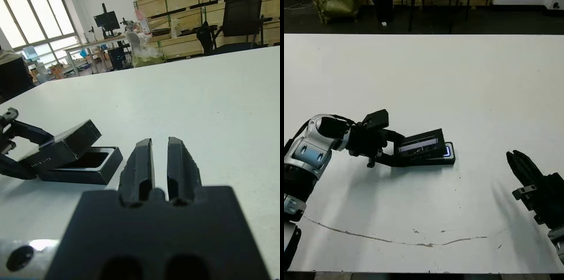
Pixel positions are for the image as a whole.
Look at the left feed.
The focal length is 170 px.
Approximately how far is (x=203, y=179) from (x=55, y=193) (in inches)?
6.92

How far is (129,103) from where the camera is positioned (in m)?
0.41

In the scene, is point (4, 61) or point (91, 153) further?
point (4, 61)

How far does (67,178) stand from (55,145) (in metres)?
0.04

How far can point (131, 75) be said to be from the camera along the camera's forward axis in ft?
2.10

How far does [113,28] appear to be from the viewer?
366.4cm

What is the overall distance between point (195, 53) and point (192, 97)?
241.4cm

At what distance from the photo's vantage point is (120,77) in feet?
2.14

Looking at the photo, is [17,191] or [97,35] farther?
[97,35]

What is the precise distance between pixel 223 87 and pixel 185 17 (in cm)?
260.3

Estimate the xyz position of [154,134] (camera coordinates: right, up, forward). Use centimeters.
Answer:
(2.3, 0.9, 27.4)

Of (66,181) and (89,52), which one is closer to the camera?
(66,181)

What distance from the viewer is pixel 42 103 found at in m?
0.62

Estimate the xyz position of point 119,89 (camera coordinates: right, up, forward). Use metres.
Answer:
(-0.059, 0.152, 0.540)

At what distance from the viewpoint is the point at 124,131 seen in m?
0.31

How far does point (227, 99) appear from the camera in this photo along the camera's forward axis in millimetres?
304

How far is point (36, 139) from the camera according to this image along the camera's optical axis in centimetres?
26.4

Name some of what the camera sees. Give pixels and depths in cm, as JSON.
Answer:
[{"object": "box", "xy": [89, 166], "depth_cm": 21.9}]
